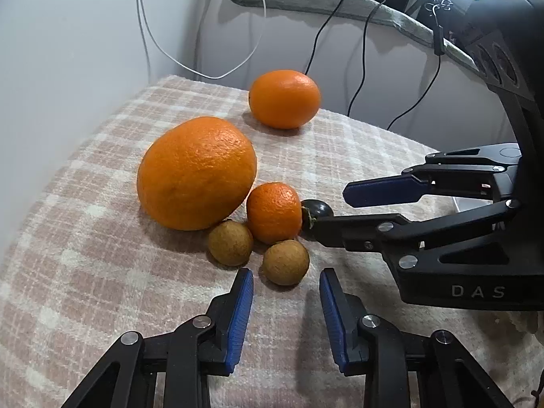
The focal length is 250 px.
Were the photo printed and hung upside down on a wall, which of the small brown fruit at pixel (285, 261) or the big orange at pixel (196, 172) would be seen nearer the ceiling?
the small brown fruit
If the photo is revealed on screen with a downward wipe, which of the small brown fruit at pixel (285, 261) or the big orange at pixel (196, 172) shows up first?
the big orange
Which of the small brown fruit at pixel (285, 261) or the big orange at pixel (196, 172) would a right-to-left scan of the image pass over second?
the big orange
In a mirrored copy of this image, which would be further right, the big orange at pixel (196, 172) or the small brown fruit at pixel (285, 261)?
the big orange
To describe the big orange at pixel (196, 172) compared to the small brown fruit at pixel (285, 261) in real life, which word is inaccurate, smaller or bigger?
smaller
